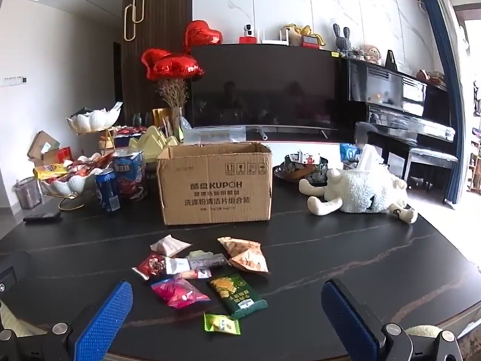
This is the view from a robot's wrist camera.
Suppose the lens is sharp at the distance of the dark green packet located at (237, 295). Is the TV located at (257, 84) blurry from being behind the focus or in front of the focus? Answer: behind the focus
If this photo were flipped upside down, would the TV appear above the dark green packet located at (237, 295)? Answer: no
